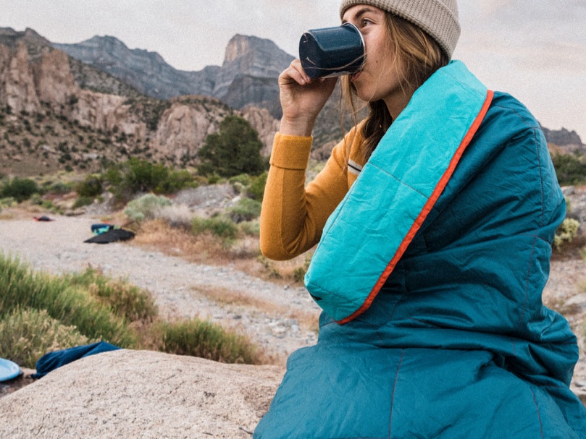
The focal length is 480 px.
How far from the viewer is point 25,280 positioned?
456 cm

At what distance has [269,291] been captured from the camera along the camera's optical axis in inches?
315

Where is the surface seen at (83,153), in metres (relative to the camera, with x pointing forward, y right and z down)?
(58.19, -23.84, -7.59)

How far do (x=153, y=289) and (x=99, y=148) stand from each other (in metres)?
58.7

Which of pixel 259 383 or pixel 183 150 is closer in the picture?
pixel 259 383

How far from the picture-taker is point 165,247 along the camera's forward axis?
1089 cm

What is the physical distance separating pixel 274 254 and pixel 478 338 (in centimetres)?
90

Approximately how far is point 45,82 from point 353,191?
79.4 m

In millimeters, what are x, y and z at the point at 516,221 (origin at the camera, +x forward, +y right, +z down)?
(1083, 536, 5)

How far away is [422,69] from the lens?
4.60 ft

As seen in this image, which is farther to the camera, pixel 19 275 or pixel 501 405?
pixel 19 275

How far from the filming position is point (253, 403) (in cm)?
228

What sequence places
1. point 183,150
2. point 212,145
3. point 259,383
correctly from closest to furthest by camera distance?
point 259,383, point 212,145, point 183,150

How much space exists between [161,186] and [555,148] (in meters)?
20.9

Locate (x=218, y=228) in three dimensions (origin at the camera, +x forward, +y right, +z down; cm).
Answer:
(1191, -178, 21)

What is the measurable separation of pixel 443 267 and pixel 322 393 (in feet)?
1.38

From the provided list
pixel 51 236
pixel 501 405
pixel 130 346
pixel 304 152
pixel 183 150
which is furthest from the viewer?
pixel 183 150

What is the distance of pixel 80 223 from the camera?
15.8 meters

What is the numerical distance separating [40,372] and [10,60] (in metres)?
78.3

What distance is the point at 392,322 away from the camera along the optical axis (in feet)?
3.88

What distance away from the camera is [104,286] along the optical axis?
5.86 m

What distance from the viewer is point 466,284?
44.5 inches

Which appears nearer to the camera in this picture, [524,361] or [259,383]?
[524,361]
